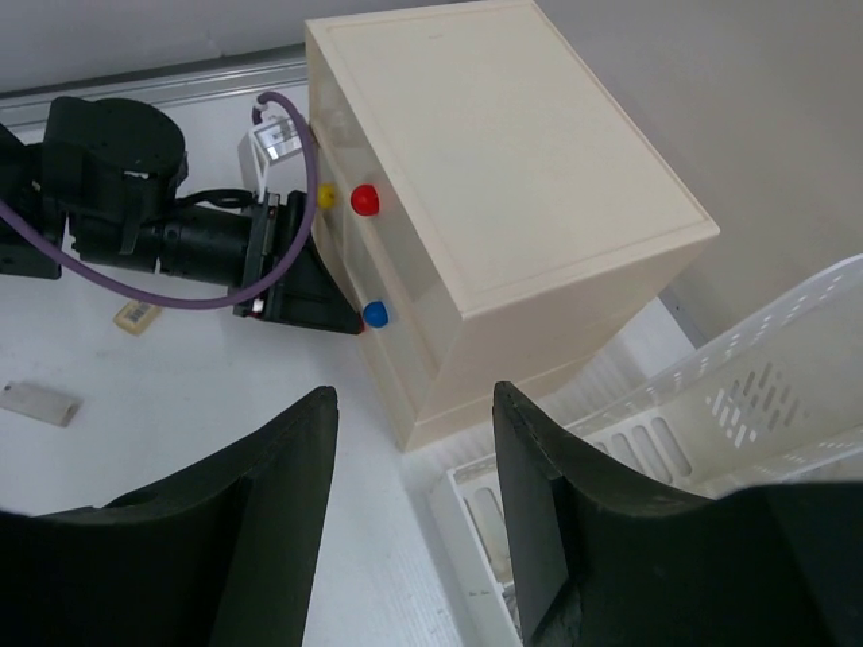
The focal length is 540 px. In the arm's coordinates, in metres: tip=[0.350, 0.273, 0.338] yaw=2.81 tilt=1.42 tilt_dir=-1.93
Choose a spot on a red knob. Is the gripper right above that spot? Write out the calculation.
Red knob: pixel (364, 198)
Going straight down, the gripper lands at: (350, 556)
Gap right in the picture: about -0.017 m, after correcting for the viewing angle (in raw pixels, the point is right of the landing spot)
Gap up in the picture: about 0.168 m
Picture right, in the arm's axes = (cos(yaw), sin(yaw)) = (cos(2.81), sin(2.81)) = (-0.946, 0.326)
Picture up, in the arm's axes = (-sin(yaw), cos(yaw)) = (-0.326, -0.946)
Move = gap right * picture right + gap up * picture up = -0.017 * (-0.946, 0.326) + 0.168 * (-0.326, -0.946) = (-0.039, -0.164) m
Target = tip + move = (0.350, 0.273) + (-0.039, -0.164) = (0.311, 0.109) m
Distance to move = sqrt((-0.039)^2 + (-0.164)^2) = 0.169 m
Lined up (within 0.02 m)? 0.169 >= 0.02, so no
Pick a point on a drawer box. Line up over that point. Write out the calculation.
Drawer box: pixel (531, 221)
Going straight down, the gripper lands at: (350, 556)
Gap right in the picture: about 0.071 m
Gap up in the picture: about 0.134 m
Picture right, in the arm's axes = (cos(yaw), sin(yaw)) = (cos(2.81), sin(2.81)) = (-0.946, 0.326)
Picture up, in the arm's axes = (-sin(yaw), cos(yaw)) = (-0.326, -0.946)
Move = gap right * picture right + gap up * picture up = 0.071 * (-0.946, 0.326) + 0.134 * (-0.326, -0.946) = (-0.111, -0.104) m
Target = tip + move = (0.350, 0.273) + (-0.111, -0.104) = (0.239, 0.169) m
Distance to move = sqrt((-0.111)^2 + (-0.104)^2) = 0.152 m
Already lined up (within 0.02 m)? 0.152 >= 0.02, so no
